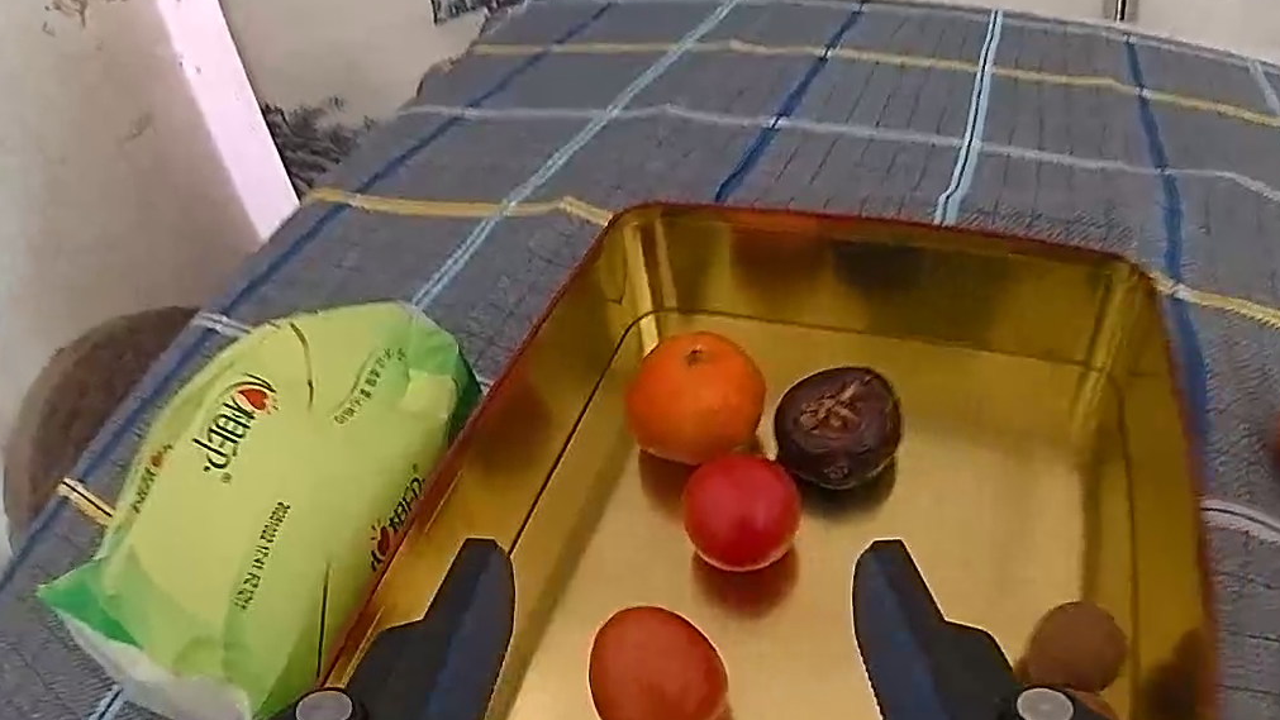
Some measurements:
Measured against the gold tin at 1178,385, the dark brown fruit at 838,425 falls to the left in the image.
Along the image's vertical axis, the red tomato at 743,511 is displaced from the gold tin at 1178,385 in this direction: down.
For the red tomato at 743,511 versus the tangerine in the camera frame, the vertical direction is down.
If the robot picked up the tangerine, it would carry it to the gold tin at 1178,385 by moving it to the right in the frame.
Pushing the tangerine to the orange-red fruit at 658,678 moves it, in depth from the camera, closer
